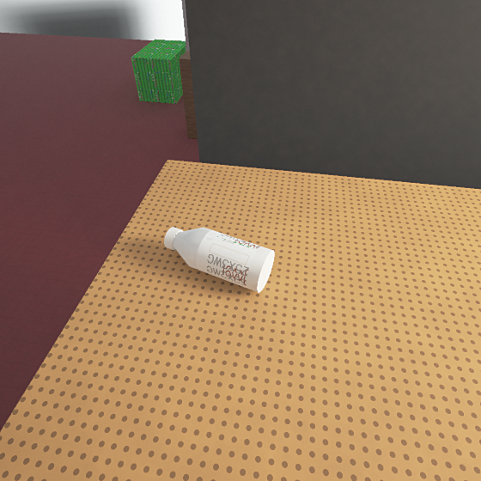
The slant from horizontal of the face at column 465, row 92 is 90°.
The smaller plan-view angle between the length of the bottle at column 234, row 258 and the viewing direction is 65°.
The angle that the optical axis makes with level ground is 44°.
